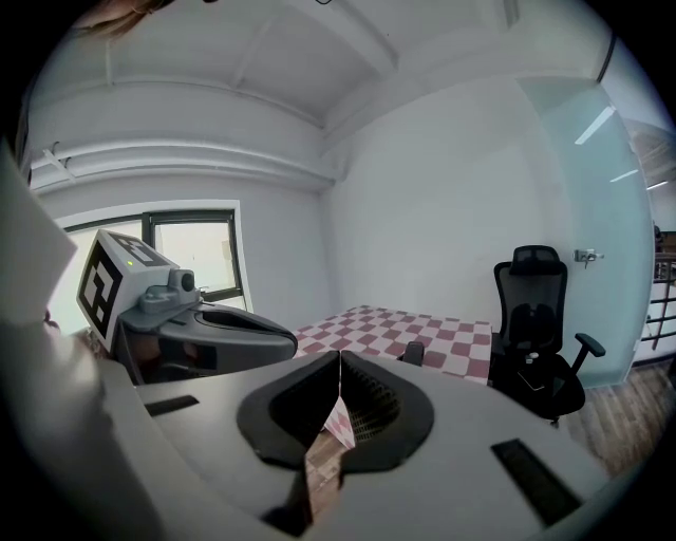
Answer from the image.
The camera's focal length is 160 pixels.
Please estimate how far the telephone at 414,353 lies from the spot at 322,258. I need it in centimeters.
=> around 174.0 cm
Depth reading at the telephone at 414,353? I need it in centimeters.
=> around 41.3 cm
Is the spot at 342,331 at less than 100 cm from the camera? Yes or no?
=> yes
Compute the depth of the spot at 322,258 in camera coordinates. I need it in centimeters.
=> around 204.5 cm
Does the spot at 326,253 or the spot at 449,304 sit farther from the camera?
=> the spot at 326,253
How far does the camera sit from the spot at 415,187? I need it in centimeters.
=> around 118.5 cm
